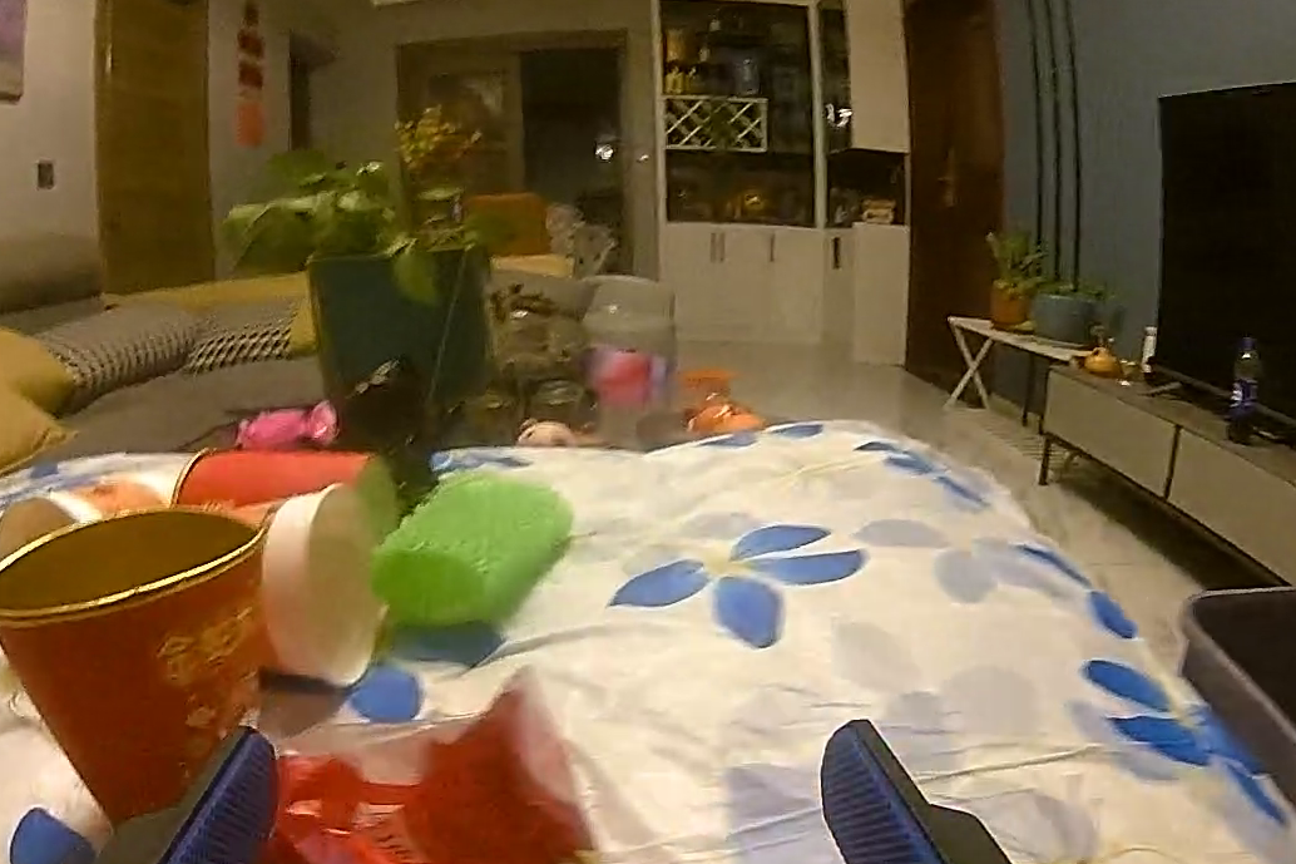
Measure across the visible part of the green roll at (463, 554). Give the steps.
True size ≈ 6.0 cm
Edge pixels: (410, 510), (522, 603)
Size in pixels = √((522 − 410)² + (603 − 510)²) = 146 px
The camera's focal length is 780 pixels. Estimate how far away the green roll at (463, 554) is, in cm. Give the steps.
Distance from the camera = focal length × true size ÷ size in pixels = 780 × 6.0 ÷ 146 = 32.1 cm
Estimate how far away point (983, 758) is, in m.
0.19
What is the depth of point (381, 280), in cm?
67.5
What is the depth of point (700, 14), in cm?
415.8
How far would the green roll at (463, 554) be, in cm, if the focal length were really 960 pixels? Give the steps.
Distance from the camera = focal length × true size ÷ size in pixels = 960 × 6.0 ÷ 146 = 39.5 cm
